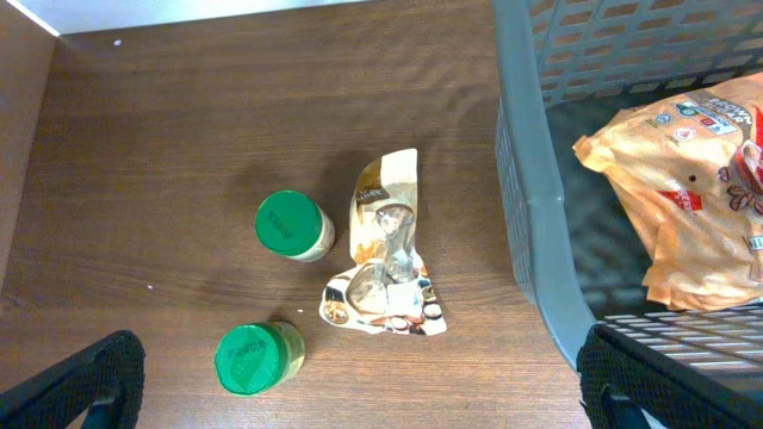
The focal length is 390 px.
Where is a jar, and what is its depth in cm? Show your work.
Pixel: (292, 224)
Endpoints: (271, 250), (316, 206)
Apparent span = sqrt((316 - 271)^2 + (250 - 206)^2) = 63 px
Physical span: about 6.4 cm
Distance from the camera = focal length * physical span / apparent span = 390 * 6.4 / 63 = 39.6 cm
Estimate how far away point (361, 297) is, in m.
0.393
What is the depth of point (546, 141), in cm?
19.3
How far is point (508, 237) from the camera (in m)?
0.437
